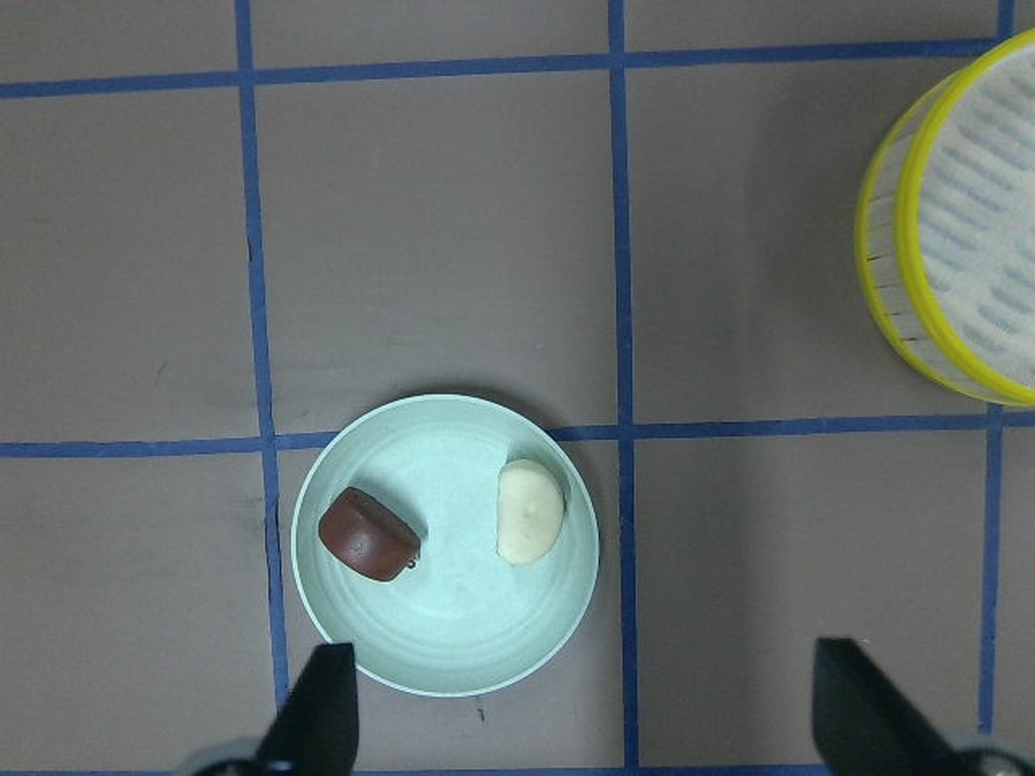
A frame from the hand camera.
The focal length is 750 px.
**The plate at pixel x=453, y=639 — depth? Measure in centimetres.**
51.2

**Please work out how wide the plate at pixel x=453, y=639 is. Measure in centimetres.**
20.1

